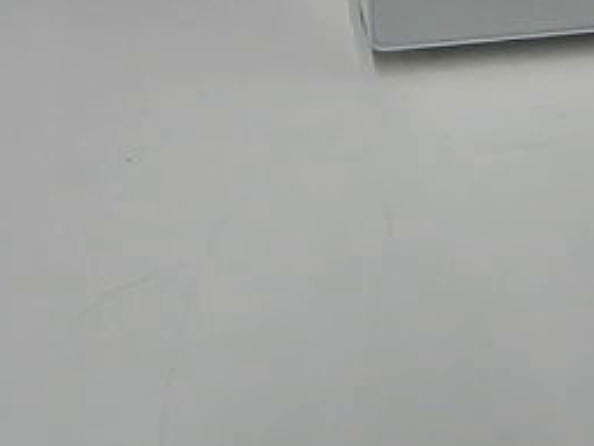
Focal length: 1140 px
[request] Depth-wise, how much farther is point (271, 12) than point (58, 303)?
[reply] 11 centimetres.
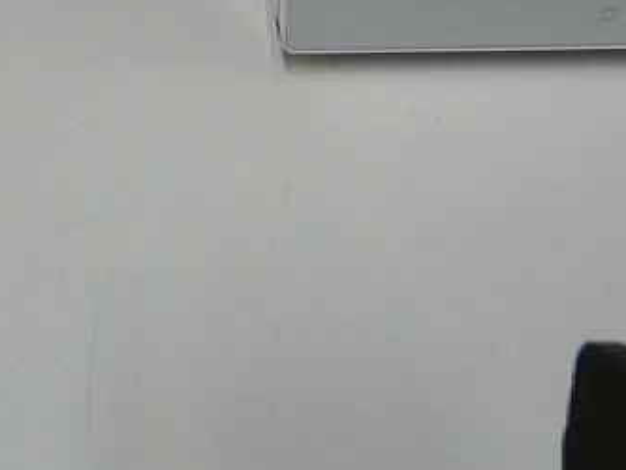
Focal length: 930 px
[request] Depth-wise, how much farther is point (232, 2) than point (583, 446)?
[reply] 46 centimetres.
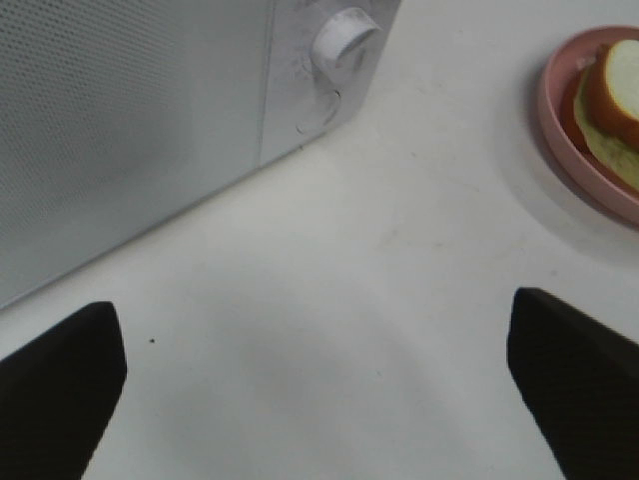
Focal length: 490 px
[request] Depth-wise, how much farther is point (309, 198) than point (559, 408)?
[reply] 24 centimetres.
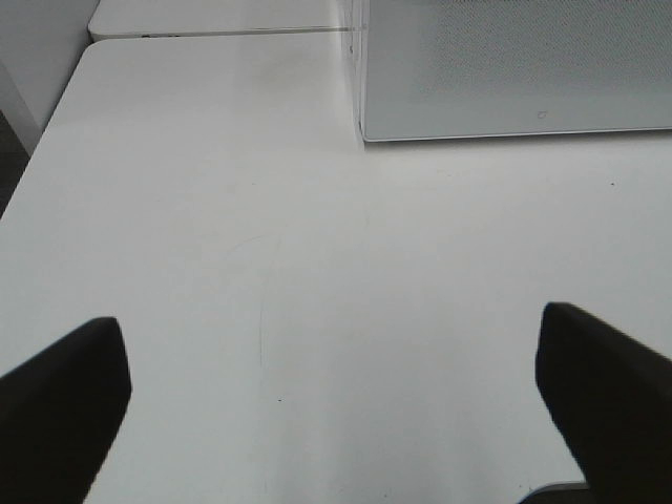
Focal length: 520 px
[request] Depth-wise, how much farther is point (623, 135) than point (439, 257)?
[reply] 10 centimetres.
